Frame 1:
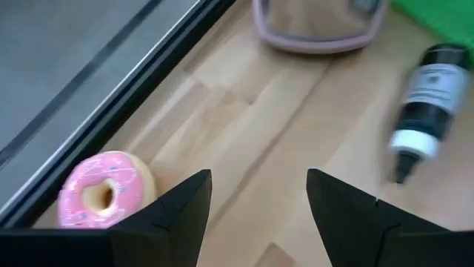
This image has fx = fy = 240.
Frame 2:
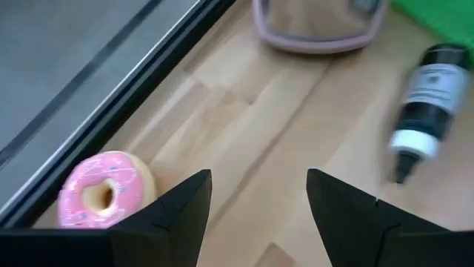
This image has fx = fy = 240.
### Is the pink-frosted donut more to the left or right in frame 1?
Left

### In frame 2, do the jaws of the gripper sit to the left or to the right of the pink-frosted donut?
Right

